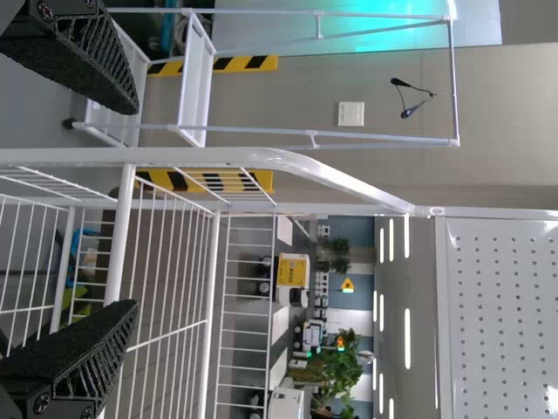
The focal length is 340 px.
Operator: In this picture, how far from the camera is the spot at pixel (442, 147) (m)? Leave out the unit.
Robot: 1.52
Operator: Please report the distance between the lens and the spot at pixel (227, 109). Measure in m. Leave out the unit.
Robot: 1.76
Operator: please estimate depth for the spot at pixel (191, 32)
Measure in m. Leave out the unit.
Robot: 1.49
Operator: The spot at pixel (470, 14): less than 1.3 m from camera? Return a boolean.
Robot: false
